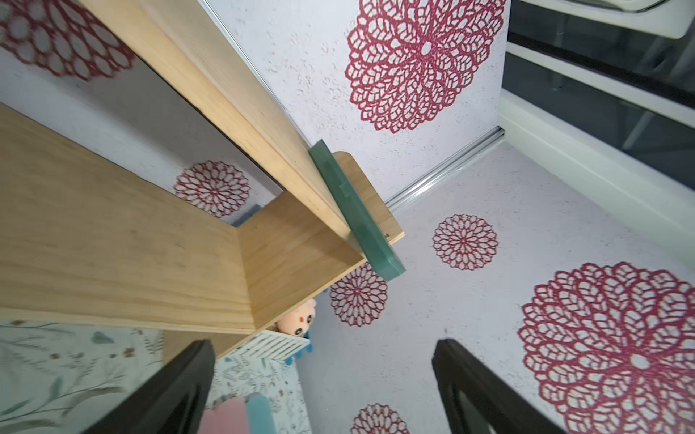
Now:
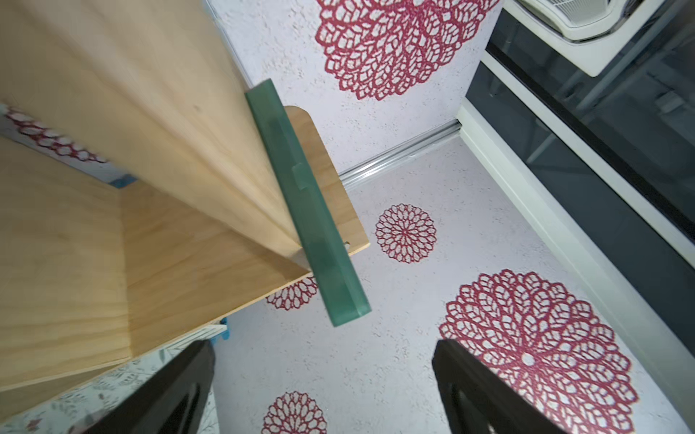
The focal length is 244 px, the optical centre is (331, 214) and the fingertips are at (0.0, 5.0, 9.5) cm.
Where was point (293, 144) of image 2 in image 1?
[339, 173]
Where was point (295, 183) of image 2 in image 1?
[342, 194]
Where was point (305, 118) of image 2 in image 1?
[348, 157]
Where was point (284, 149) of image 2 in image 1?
[334, 176]
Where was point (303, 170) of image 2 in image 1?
[346, 186]
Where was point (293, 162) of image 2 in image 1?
[340, 183]
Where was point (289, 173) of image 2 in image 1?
[338, 189]
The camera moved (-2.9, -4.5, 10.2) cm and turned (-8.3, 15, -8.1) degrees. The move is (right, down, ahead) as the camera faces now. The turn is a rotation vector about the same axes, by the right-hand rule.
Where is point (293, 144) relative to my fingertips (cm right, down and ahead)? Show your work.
Match in image 1: (339, 173)
Lens distortion: small
With the camera's turn undone = (339, 173) rotated by (8.3, -15, 8.1) degrees = (282, 131)
Disparity in y = 131 - 144 = -13 px
Pixels from centre = 131 - 214 = -83 px
Depth = (focal length × move down - pixels from centre × move ahead) / disparity = (244 × (-4.5) - (-83) × 10.2) / (-13) = (-1098 - (-846.6)) / (-13) = -251.4 / (-13) = 19.3 cm
Right of the camera ≈ -3.0 cm
Down from the camera ≈ -5.2 cm
Offset = (right, down, depth) - fingertips = (-3.0, -5.2, 19.3) - (0.0, 5.0, 9.5) = (-3.0, -10.2, 9.8) cm
Is that point where the fingertips would close? no
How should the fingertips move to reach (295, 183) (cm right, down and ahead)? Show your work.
Match in image 1: (342, 194)
Lens distortion: small
With the camera's turn undone = (342, 194) rotated by (8.3, -15, 8.1) degrees = (282, 154)
Disparity in y = 154 - 183 = -29 px
Pixels from centre = 154 - 214 = -60 px
Depth = (focal length × move down - pixels from centre × move ahead) / disparity = (244 × (-4.5) - (-60) × 10.2) / (-29) = (-1098 - (-612)) / (-29) = -486 / (-29) = 16.8 cm
Right of the camera = (x - centre x) × depth / focal length = (295 - 331) × 16.8 / 244 = -2.5 cm
Down from the camera = (y - centre y) × depth / focal length = (183 - 214) × 16.8 / 244 = -2.1 cm
Offset = (right, down, depth) - fingertips = (-2.5, -2.1, 16.8) - (0.0, 5.0, 9.5) = (-2.5, -7.1, 7.3) cm
Is that point where the fingertips would close? no
